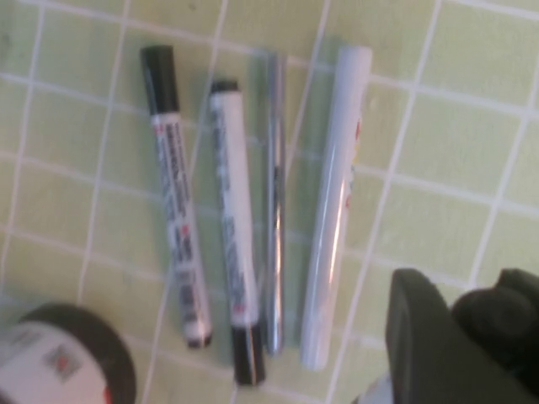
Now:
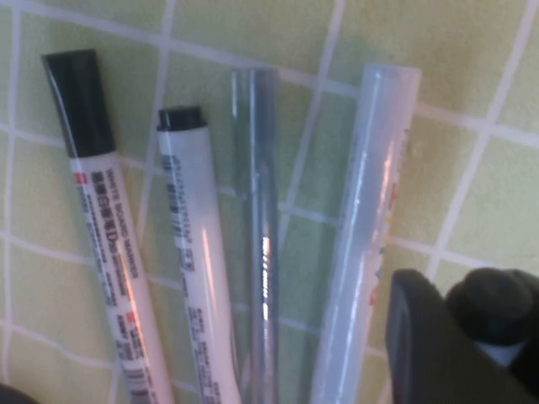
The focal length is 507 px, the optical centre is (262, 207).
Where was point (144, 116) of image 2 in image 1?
[199, 91]
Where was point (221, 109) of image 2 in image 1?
[249, 84]
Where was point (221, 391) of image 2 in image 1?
[245, 280]
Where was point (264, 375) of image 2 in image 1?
[275, 270]
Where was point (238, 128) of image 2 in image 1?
[260, 95]
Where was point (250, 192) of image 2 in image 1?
[267, 137]
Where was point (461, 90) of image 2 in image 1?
[398, 66]
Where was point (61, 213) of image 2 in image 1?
[138, 161]
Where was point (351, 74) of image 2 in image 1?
[331, 58]
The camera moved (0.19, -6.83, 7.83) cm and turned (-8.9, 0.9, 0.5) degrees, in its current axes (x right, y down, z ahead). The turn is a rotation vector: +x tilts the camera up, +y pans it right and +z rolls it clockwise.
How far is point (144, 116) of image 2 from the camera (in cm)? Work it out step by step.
In image 1: (199, 91)
Lens distortion: small
Corrected for the turn = (199, 91) rotated by (8.9, -0.9, -0.5) degrees = (186, 5)
Parallax in y = 5 - 116 = -111 px
Pixels from centre = 5 - 207 = -202 px
Depth = (focal length · move down - pixels from centre · move ahead) / parallax = (507 · (-6.83) - (-202) · 7.83) / (-111) = (-3462.81 - (-1581.66)) / (-111) = -1881.15 / (-111) = 16.9 cm
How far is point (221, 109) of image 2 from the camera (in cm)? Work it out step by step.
In image 1: (249, 84)
Lens distortion: small
Corrected for the turn = (249, 84) rotated by (8.9, -0.9, -0.5) degrees = (239, -3)
Parallax in y = -3 - 109 = -112 px
Pixels from centre = -3 - 207 = -210 px
Depth = (focal length · move down - pixels from centre · move ahead) / parallax = (507 · (-6.83) - (-210) · 7.83) / (-112) = (-3462.81 - (-1644.3)) / (-112) = -1818.51 / (-112) = 16.2 cm
